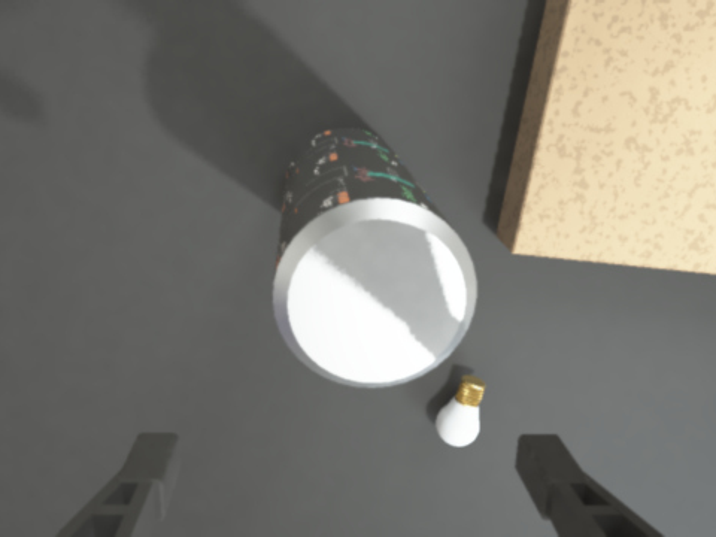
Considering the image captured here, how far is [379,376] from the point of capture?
6.78 inches

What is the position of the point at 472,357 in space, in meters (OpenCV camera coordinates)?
(0.056, 0.044, 0.325)

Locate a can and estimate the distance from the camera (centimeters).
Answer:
(367, 266), 16.1 centimeters

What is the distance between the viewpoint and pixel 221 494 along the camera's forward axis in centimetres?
34.2

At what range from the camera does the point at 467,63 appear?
277 millimetres

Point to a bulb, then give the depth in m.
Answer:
(461, 412), 0.316 m

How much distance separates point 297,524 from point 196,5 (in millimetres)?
266

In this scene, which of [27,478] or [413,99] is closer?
[413,99]

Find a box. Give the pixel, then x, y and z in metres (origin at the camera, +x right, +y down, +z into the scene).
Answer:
[660,137], at (0.121, -0.052, 0.268)

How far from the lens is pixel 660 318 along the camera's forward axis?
326 mm

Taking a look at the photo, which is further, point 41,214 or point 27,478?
point 27,478

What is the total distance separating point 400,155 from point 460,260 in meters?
0.133

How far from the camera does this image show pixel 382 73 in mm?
275

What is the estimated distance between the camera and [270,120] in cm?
27.8

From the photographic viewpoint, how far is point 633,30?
0.830 feet

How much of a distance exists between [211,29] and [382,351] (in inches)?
6.55

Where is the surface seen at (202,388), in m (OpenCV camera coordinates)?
(-0.078, 0.060, 0.320)

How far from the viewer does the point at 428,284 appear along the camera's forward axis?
16.4 centimetres

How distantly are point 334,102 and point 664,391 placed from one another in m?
0.222
